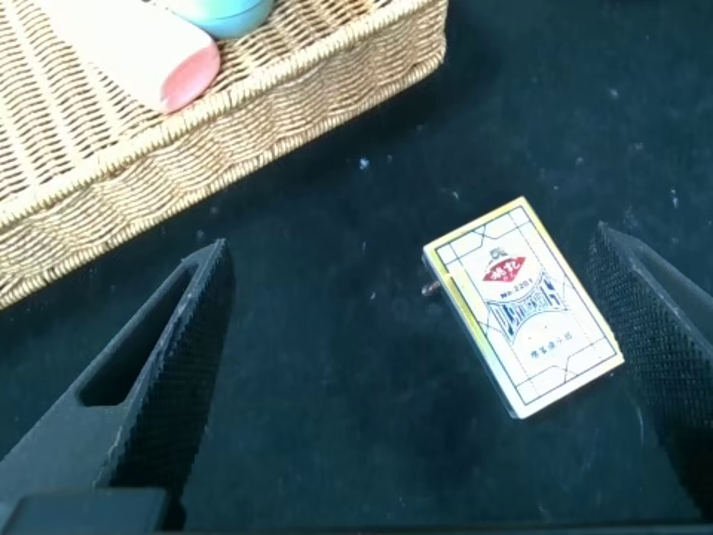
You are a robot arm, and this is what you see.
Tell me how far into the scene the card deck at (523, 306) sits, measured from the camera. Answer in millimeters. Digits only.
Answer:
236
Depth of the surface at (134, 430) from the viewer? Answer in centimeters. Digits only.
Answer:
6.7
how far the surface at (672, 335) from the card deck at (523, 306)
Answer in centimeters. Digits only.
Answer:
15.5
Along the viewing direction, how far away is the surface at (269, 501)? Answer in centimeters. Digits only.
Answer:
23.6
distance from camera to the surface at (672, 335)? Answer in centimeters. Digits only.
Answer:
8.4
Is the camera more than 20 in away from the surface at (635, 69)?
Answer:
No.
